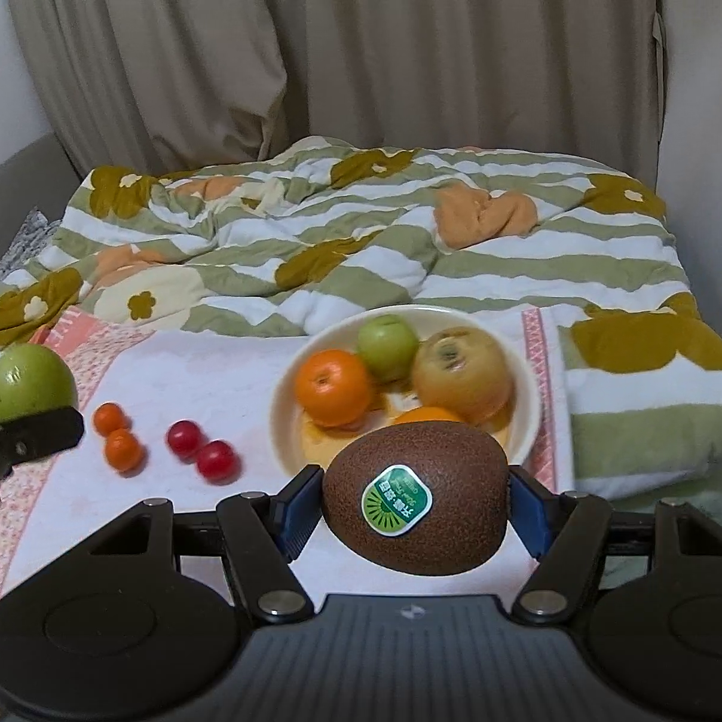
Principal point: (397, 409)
Report the vector from the camera to the brown kiwi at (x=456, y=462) as three numbers in centimetres, with axes x right, y down, z forward.
(1.2, 2.5, 11.6)
